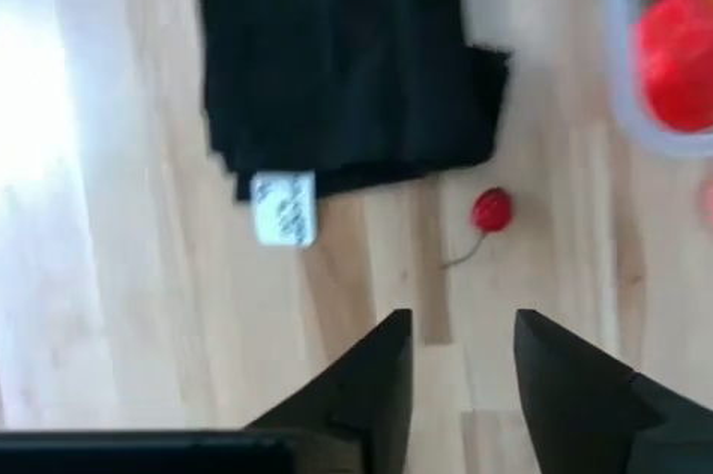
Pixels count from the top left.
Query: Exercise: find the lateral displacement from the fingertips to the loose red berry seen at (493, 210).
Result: 2.2 cm to the right or so.
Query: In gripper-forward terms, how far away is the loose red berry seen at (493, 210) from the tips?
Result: Still 14.2 cm.
